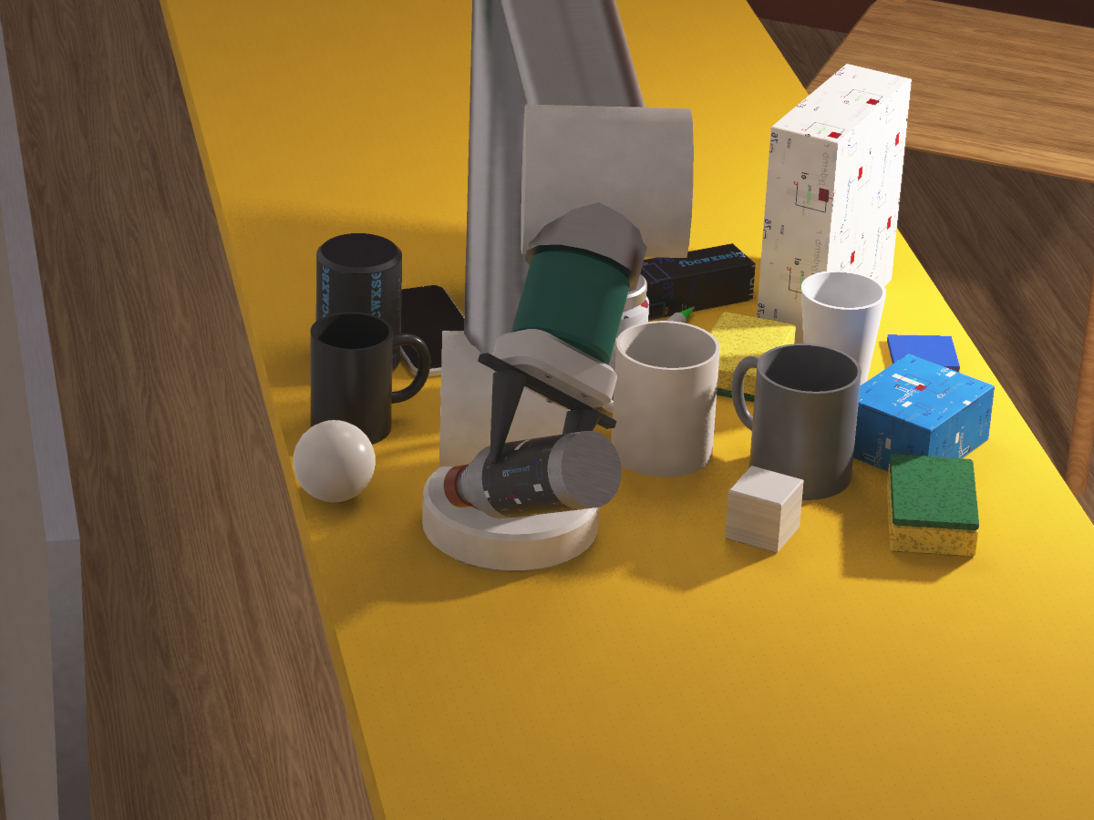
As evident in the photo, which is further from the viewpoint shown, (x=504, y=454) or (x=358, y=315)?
(x=358, y=315)

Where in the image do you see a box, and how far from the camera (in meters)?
[832,188], 2.864 meters

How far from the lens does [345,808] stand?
3.529 m

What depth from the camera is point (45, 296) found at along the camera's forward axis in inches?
178.47

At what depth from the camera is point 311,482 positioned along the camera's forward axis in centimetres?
265.2

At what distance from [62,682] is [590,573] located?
66.3cm

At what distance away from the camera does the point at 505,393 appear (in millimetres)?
2265

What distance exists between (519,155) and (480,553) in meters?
0.320

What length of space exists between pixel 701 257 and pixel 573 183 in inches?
28.58

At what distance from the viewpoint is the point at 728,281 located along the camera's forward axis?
3.002 metres

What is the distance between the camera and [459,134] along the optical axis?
331.9 cm

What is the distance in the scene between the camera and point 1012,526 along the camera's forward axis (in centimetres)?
269.1

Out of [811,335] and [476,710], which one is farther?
[811,335]

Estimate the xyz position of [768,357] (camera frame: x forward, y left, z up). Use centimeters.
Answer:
(272.6, -18.4, 4.3)

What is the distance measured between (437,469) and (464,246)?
0.475 m

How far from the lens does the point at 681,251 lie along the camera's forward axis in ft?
7.654

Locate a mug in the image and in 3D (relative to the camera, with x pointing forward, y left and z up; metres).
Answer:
(359, 372), at (2.728, 0.155, 0.031)

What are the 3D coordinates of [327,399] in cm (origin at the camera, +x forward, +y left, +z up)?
(274.6, 18.3, 0.9)

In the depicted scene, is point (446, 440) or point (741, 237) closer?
point (446, 440)
